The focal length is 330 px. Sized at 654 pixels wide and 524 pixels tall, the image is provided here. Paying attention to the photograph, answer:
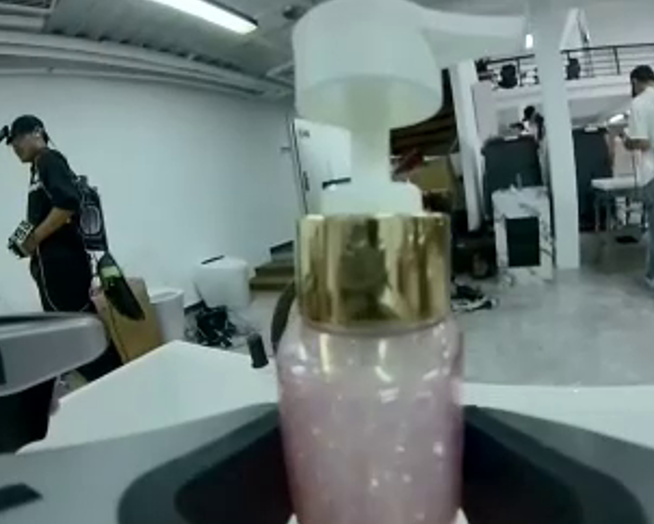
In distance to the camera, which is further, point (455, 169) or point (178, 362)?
point (455, 169)

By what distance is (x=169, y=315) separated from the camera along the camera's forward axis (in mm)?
2676

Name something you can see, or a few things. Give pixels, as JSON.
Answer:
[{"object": "bottle", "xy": [371, 468]}]

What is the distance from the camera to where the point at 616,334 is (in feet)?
4.822

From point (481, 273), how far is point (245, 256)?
2.872m

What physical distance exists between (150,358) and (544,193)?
2729 mm

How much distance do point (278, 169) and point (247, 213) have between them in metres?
0.904

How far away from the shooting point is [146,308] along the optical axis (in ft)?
7.728

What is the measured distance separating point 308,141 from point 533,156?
140.03 inches

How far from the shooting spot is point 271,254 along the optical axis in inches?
183.89

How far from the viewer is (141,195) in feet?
10.159

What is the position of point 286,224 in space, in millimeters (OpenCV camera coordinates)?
(-609, -566, 4950)

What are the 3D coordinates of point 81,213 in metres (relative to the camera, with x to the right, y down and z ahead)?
(-1.246, -0.227, 1.498)

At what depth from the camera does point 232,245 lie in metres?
4.093

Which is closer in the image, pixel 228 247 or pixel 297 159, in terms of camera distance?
pixel 228 247

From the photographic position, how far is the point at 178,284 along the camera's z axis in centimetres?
345.1

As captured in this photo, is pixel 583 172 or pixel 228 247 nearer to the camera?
pixel 583 172

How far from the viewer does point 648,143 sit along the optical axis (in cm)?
144.8
